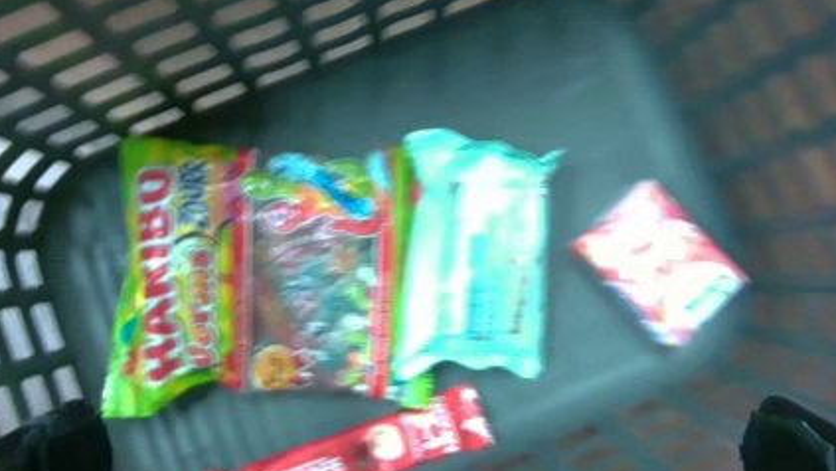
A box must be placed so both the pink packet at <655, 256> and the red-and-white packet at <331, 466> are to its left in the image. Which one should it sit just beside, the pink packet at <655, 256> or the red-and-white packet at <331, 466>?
The pink packet.
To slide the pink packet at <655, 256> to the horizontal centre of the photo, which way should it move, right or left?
Left.
